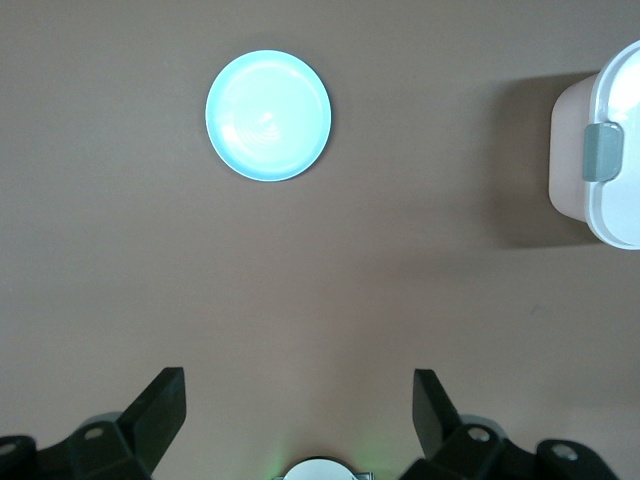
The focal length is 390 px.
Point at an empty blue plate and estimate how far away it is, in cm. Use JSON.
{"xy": [268, 115], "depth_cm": 57.7}
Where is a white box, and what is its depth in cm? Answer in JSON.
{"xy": [612, 200], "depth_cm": 44.8}
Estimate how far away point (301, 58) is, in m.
0.566
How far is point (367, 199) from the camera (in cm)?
60.9
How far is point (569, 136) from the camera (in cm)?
51.1
